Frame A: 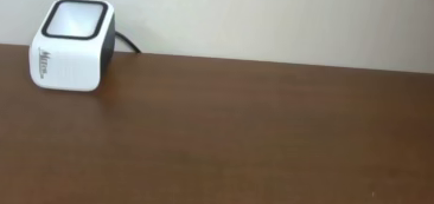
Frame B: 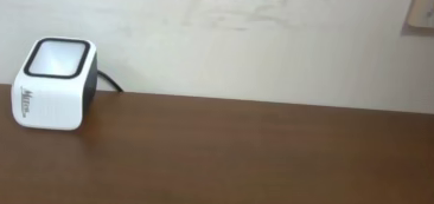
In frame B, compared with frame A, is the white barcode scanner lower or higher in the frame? Lower.
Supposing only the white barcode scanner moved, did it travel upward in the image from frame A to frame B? No.
